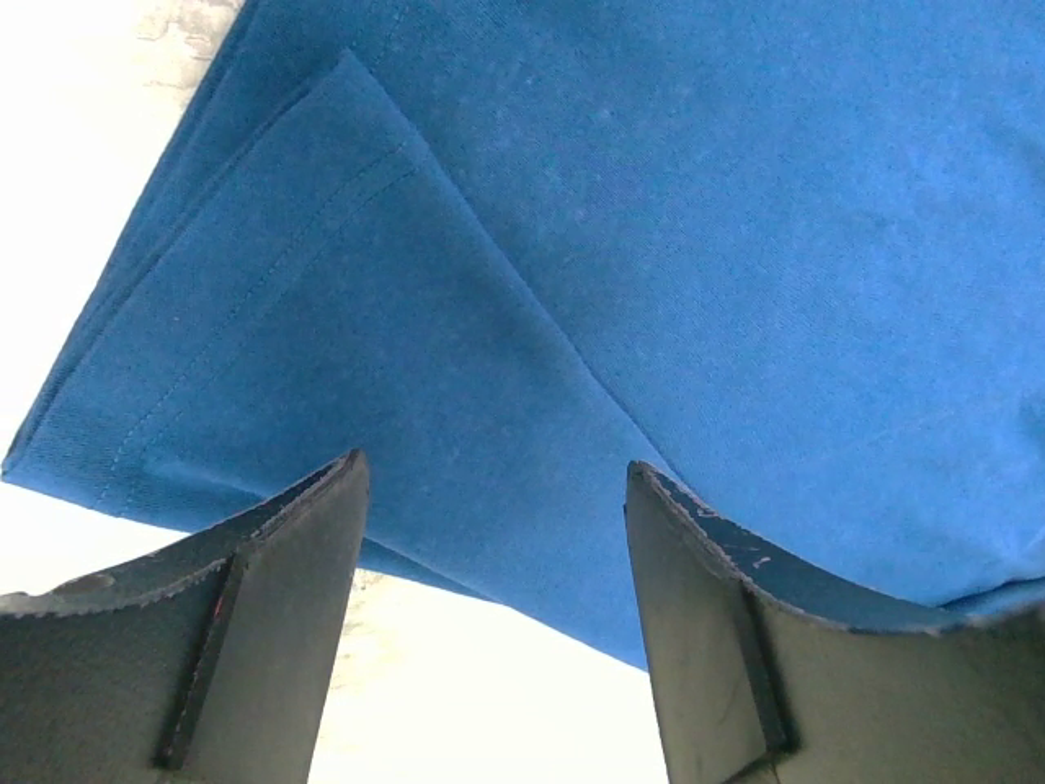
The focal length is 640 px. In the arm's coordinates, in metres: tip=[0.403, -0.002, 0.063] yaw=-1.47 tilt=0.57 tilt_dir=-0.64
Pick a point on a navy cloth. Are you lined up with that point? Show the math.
Navy cloth: at (516, 249)
Where the gripper would land: (437, 389)
Gap right in the picture: about 0.026 m
Gap up in the picture: about 0.039 m
Picture right, in the arm's axes = (cos(yaw), sin(yaw)) = (cos(-1.47), sin(-1.47)) = (0.101, -0.995)
Picture up, in the arm's axes = (-sin(yaw), cos(yaw)) = (0.995, 0.101)
Move = gap right * picture right + gap up * picture up = 0.026 * (0.101, -0.995) + 0.039 * (0.995, 0.101) = (0.041, -0.022) m
Goal = tip + move = (0.403, -0.002) + (0.041, -0.022) = (0.444, -0.024) m
Length of the move = sqrt(0.041^2 + (-0.022)^2) = 0.047 m
Lined up (within 0.02 m)? 0.047 >= 0.02, so no
